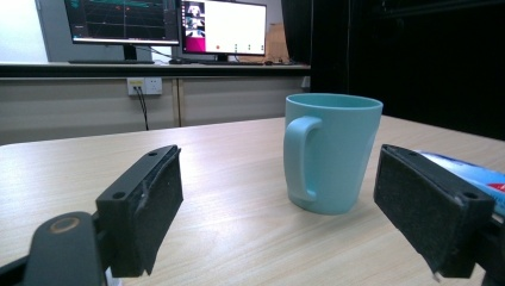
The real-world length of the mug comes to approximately 126 mm.
